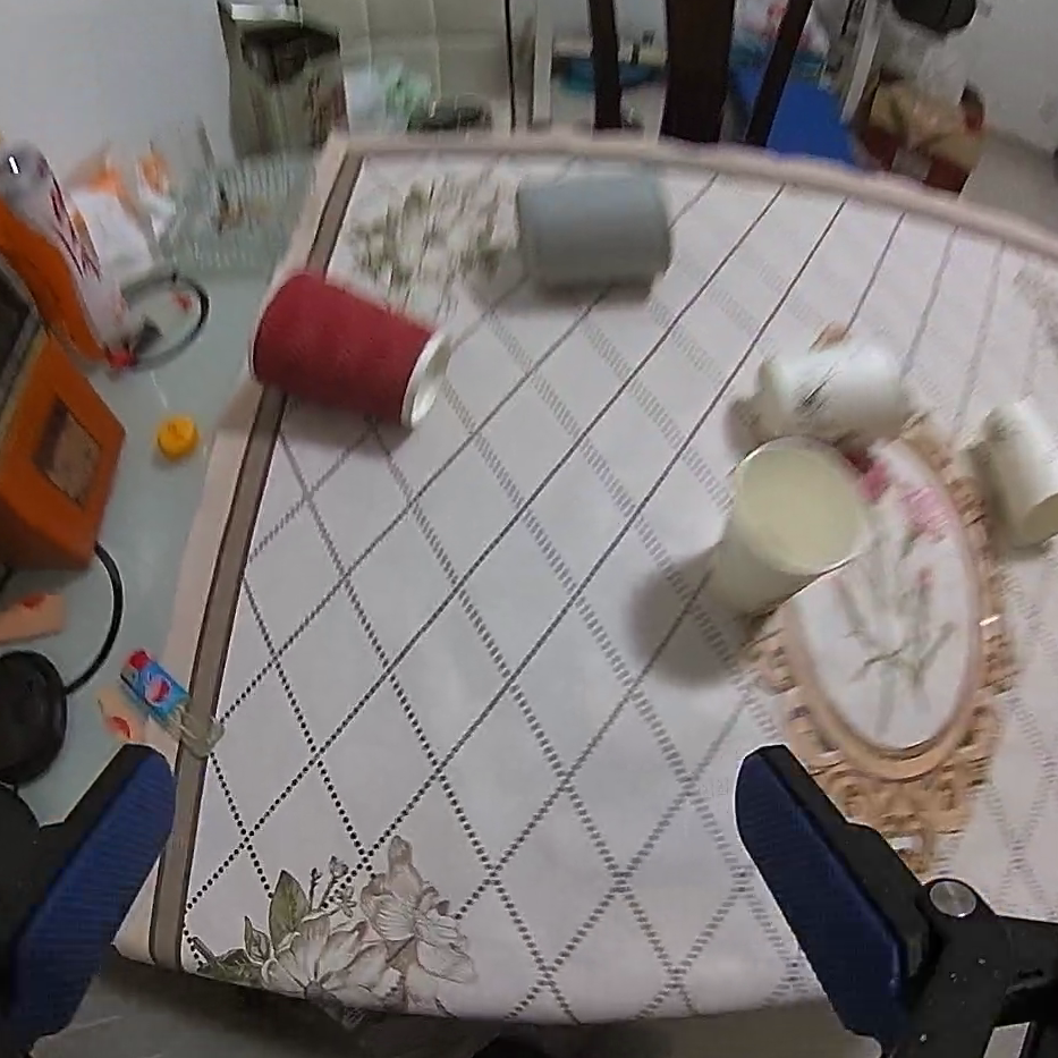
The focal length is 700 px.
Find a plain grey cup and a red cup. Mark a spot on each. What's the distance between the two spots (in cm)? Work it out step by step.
Plain grey cup: at (587, 231), depth ≈ 44.1 cm
Red cup: at (322, 344), depth ≈ 40.7 cm
Offset in the image plane ≈ 19.7 cm
Depth offset = 44.1 − 40.7 = 3.4 cm
Total distance = √(offset in the image plane² + depth offset²) = √(19.7² + 3.4²) = 20.0 cm
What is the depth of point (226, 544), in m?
0.430
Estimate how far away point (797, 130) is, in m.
1.349
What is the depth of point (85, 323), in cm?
47.4
